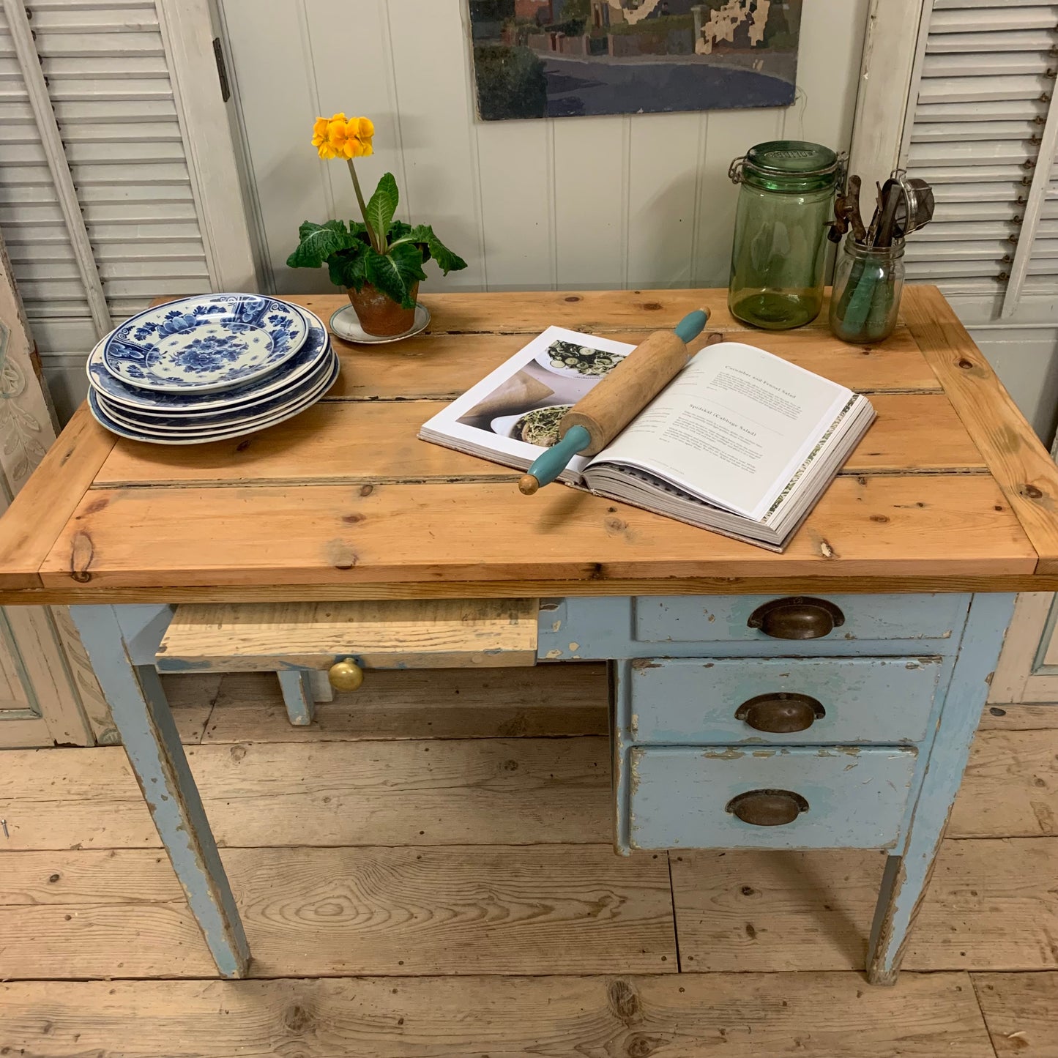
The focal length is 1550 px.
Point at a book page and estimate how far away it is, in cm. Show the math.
Pixel: (731, 427)
Edges: (591, 463), (850, 395)
Apparent span = sqrt((850 - 591)**2 + (463 - 395)**2) = 268 px
Actual span ~ 26.0 cm
Depth = focal length * actual span / apparent span = 1550 * 26.0 / 268 = 150.4 cm
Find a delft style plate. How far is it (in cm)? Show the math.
Pixel: (198, 440)
Edges: (97, 421), (329, 387)
Apparent span = sqrt((329 - 97)**2 + (421 - 387)**2) = 234 px
Actual span ~ 23.7 cm
Depth = focal length * actual span / apparent span = 1550 * 23.7 / 234 = 157.0 cm
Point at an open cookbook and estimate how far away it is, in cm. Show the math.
Pixel: (682, 438)
Edges: (438, 413), (848, 454)
Apparent span = sqrt((848 - 438)**2 + (454 - 413)**2) = 412 px
Actual span ~ 40.4 cm
Depth = focal length * actual span / apparent span = 1550 * 40.4 / 412 = 152.0 cm
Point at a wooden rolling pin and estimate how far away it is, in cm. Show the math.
Pixel: (616, 400)
Edges: (520, 491), (706, 311)
Apparent span = sqrt((706 - 520)**2 + (491 - 311)**2) = 259 px
Actual span ~ 25.2 cm
Depth = focal length * actual span / apparent span = 1550 * 25.2 / 259 = 150.8 cm
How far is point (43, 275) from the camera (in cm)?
183.5
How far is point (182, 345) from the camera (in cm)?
163.2
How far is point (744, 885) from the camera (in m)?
1.93
